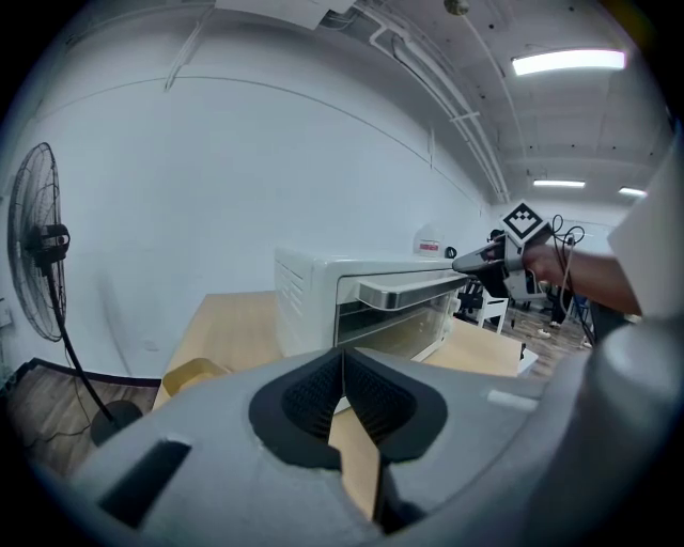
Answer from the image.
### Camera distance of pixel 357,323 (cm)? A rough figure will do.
approx. 26 cm

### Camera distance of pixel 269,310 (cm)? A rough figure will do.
approx. 64 cm

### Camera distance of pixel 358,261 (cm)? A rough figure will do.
approx. 18 cm

